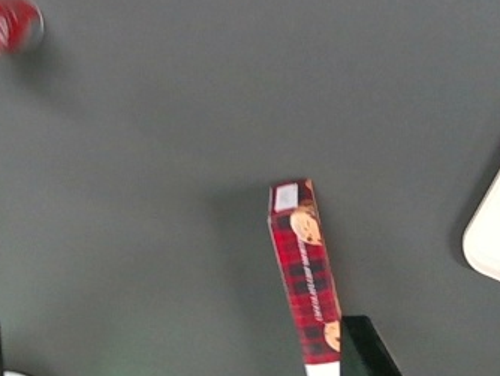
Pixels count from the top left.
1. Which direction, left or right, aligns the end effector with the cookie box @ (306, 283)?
right
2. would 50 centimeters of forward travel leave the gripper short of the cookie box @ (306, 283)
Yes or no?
No.
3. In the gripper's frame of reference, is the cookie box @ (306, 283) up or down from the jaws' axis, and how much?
Down 13.1 centimeters.
